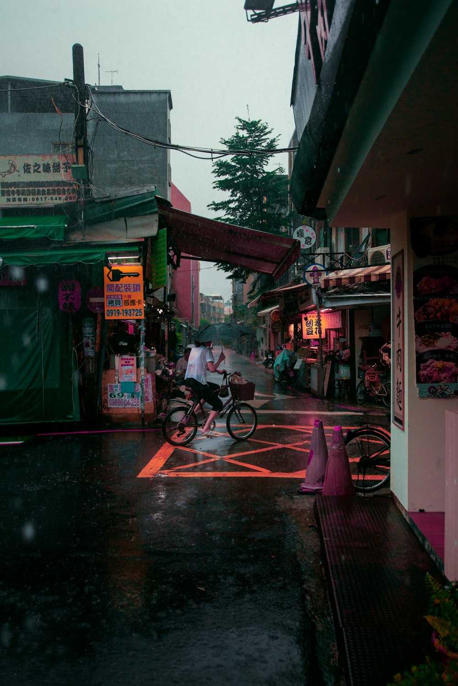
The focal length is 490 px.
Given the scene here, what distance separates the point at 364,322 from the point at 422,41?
13.6 m

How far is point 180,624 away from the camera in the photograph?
10.8 feet

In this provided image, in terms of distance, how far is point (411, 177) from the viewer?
12.4ft

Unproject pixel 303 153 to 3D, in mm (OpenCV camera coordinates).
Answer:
(663, -1692, 4379)

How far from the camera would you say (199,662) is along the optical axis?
9.50 feet

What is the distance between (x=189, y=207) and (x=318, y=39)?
44.8 m

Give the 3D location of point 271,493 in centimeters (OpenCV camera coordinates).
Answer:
(54, 189, 616)

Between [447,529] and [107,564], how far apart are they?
2.79 metres

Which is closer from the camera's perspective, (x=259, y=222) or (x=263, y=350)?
(x=259, y=222)

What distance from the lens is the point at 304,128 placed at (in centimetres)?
449

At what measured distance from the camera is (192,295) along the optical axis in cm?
5244

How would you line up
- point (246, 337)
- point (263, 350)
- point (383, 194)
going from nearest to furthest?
point (383, 194), point (263, 350), point (246, 337)

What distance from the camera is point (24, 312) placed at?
10656mm

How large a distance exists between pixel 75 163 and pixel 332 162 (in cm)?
1014

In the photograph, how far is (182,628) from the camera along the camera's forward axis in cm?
326

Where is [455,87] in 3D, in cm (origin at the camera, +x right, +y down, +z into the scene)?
(111, -125, 241)

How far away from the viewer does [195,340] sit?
952 cm

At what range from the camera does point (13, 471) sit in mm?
7391

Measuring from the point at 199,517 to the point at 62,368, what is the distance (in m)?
6.44

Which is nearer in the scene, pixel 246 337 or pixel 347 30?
pixel 347 30

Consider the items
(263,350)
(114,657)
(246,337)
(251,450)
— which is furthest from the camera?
(246,337)

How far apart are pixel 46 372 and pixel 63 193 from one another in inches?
180

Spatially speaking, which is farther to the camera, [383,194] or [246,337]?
[246,337]
